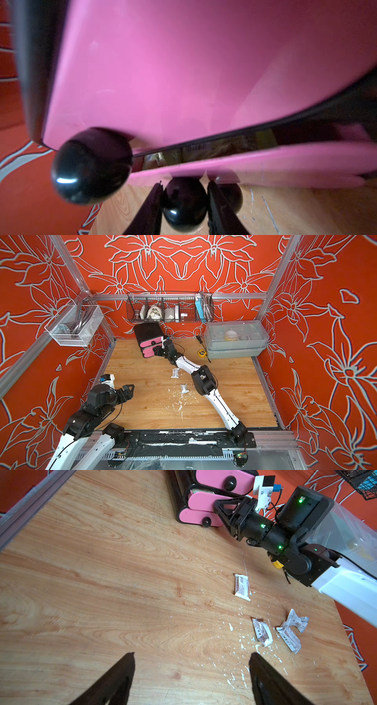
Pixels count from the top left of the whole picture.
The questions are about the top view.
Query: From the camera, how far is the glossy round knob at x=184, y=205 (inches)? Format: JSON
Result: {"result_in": 3.0}
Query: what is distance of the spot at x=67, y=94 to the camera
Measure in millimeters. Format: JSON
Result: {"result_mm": 52}
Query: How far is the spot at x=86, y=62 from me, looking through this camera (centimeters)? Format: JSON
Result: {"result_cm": 4.2}
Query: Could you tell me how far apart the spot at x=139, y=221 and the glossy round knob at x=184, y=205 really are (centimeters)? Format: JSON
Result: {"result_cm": 2.6}
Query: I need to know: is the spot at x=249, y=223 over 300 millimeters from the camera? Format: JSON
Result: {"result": false}
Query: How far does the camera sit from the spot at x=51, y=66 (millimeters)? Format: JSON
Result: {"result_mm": 44}
